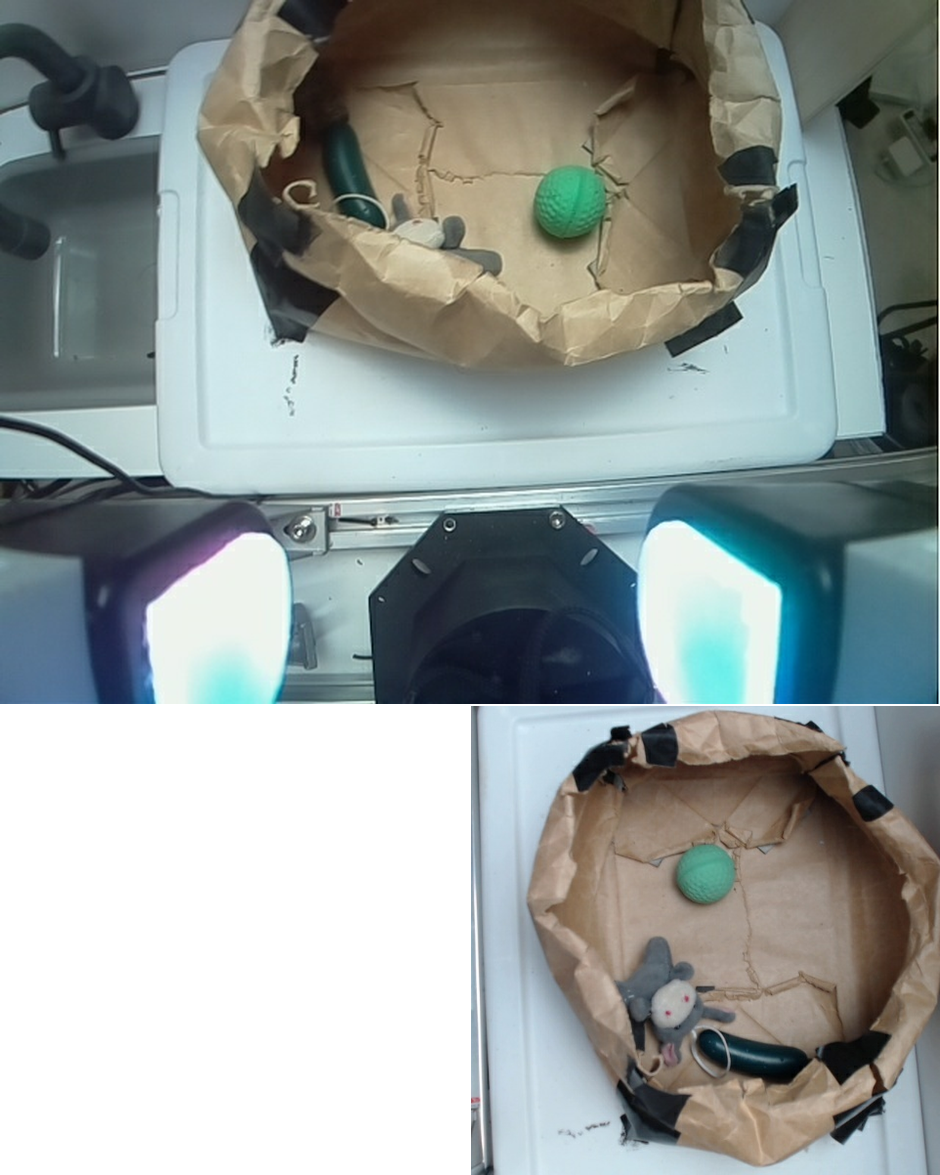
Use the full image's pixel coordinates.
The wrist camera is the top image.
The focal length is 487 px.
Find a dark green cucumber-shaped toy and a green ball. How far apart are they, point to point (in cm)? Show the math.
Dark green cucumber-shaped toy: pixel (350, 167), depth: about 29.4 cm
Green ball: pixel (572, 200), depth: about 26.5 cm
Offset in the image plane: about 13.2 cm
Depth offset = 29.4 - 26.5 = 2.9 cm
Total distance = sqrt(offset in the image plane^2 + depth offset^2) = sqrt(13.2^2 + 2.9^2) = 13.5 cm
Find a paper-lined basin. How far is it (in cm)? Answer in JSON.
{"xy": [442, 314], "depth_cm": 18.8}
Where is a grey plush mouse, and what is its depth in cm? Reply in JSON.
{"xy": [428, 229], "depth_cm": 26.5}
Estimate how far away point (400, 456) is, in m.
0.291
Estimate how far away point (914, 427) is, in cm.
28.8
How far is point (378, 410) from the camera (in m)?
0.294
